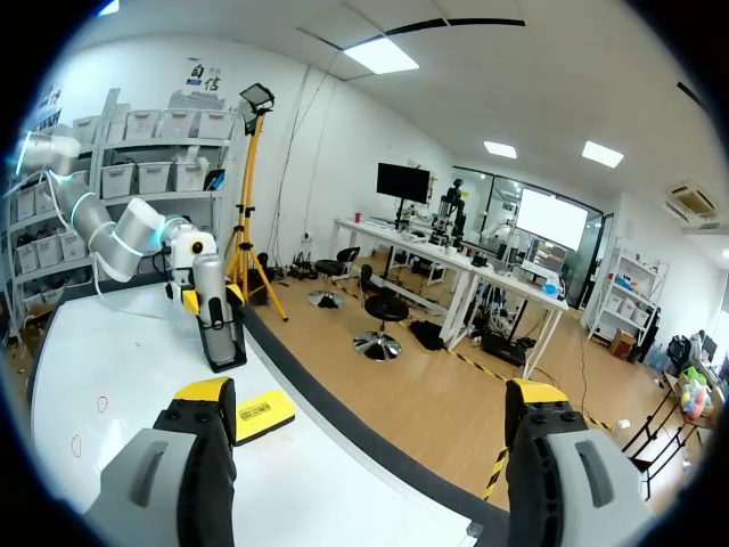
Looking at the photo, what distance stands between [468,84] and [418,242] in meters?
2.053

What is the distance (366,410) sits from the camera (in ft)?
3.979

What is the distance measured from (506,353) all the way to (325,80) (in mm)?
3669

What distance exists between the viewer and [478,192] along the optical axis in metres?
5.092

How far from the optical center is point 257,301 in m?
2.067

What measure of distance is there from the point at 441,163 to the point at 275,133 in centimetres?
391.7

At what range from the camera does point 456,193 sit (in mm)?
3550

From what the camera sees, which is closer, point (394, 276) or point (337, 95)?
point (337, 95)

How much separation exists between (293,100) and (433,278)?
3129mm

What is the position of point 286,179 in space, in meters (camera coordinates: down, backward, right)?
(-1.142, -2.474, -0.963)

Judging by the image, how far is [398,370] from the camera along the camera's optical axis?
159.1cm

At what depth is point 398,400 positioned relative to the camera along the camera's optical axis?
131.8 cm

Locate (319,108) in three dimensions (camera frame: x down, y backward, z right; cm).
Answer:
(-208.5, -236.1, -62.4)

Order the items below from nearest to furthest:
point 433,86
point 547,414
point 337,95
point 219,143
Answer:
point 547,414
point 219,143
point 433,86
point 337,95

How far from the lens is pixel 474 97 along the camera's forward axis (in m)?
2.176

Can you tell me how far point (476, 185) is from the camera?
16.683 feet

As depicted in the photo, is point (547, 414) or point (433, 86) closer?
point (547, 414)

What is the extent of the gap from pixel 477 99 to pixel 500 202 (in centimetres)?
319.3

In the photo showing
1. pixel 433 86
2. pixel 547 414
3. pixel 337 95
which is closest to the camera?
pixel 547 414

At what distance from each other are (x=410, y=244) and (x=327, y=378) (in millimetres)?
1277

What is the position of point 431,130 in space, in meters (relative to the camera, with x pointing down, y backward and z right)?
(-2.843, -3.865, 1.162)

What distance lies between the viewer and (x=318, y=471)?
224 mm

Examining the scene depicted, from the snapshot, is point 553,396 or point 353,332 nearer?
point 553,396
